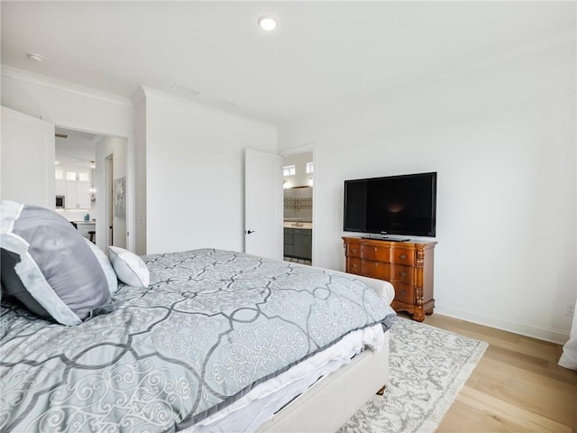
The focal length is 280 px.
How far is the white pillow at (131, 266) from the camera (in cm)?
149.9
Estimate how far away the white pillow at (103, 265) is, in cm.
138.8
